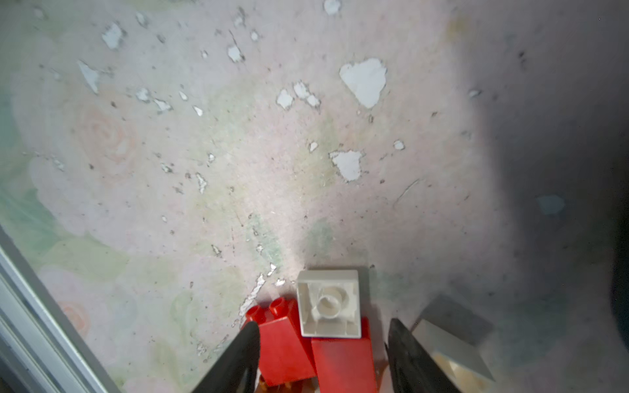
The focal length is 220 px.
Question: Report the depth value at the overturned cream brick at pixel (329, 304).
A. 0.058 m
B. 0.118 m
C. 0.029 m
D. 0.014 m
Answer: B. 0.118 m

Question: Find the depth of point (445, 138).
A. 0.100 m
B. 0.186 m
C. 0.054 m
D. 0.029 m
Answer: A. 0.100 m

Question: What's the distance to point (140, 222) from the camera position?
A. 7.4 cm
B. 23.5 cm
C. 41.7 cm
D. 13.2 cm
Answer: D. 13.2 cm

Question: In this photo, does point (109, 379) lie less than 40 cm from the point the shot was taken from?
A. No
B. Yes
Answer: B. Yes

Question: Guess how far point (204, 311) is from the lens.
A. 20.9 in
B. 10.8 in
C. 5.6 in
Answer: C. 5.6 in

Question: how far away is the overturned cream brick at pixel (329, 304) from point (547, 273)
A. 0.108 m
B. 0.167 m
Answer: A. 0.108 m

